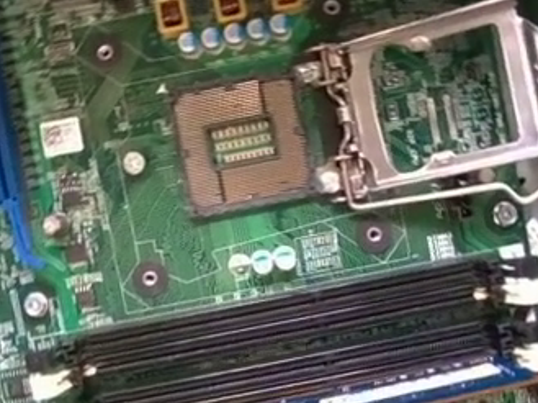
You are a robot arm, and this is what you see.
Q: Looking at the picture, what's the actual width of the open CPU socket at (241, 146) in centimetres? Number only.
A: 4.0
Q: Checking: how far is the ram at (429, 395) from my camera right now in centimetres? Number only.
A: 18.3
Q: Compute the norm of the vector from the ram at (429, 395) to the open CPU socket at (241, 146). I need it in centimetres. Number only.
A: 9.5
